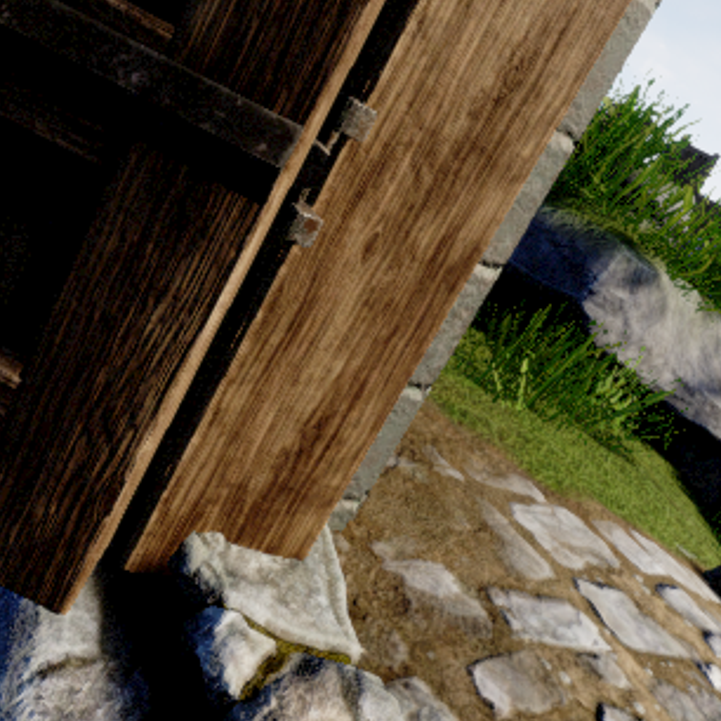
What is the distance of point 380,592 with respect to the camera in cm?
200

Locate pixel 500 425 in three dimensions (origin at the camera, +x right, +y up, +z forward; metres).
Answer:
(0.59, -0.25, 3.35)

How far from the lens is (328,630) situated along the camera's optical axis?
167 centimetres

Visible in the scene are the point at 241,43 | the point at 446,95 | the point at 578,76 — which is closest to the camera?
the point at 241,43

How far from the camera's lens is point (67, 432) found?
117cm

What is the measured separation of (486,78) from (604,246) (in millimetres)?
3546

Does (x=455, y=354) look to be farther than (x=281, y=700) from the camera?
Yes

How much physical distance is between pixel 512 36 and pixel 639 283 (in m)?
3.65

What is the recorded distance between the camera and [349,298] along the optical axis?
4.72 feet

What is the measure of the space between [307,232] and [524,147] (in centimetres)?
49

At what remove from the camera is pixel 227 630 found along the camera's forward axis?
4.82 ft

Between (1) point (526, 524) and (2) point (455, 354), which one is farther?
(2) point (455, 354)

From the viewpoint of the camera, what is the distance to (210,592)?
155 centimetres

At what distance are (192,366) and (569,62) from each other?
88 centimetres

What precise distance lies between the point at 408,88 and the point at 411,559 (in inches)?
52.3

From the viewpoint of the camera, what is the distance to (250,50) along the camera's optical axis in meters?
0.95

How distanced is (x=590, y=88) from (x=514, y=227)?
0.36m

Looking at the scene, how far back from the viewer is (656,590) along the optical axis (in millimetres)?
2768

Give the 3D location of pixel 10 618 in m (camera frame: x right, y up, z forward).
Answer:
(-0.65, -0.46, 1.45)

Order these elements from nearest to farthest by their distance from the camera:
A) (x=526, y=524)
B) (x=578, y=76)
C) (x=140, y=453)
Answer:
1. (x=140, y=453)
2. (x=578, y=76)
3. (x=526, y=524)

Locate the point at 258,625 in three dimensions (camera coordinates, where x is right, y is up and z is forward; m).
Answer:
(-0.21, -0.50, 1.57)

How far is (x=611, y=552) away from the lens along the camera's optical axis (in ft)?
9.30

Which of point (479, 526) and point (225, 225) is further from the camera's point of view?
point (479, 526)
